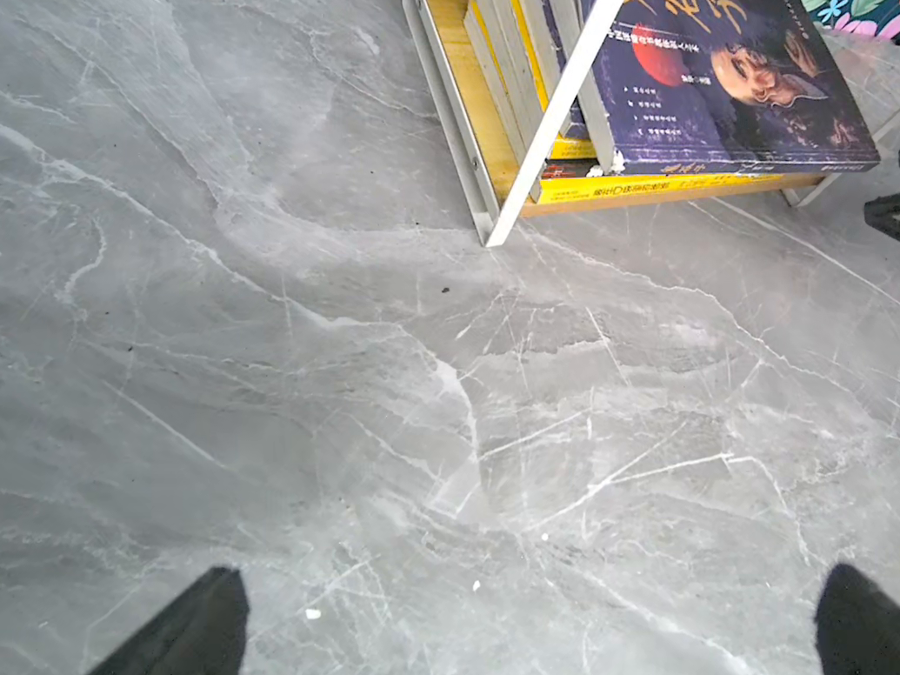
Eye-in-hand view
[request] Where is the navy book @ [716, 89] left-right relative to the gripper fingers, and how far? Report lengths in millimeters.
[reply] 112 to the right
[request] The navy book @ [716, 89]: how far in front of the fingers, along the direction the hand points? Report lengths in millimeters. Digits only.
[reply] 288
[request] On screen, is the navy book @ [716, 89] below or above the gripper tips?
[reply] above
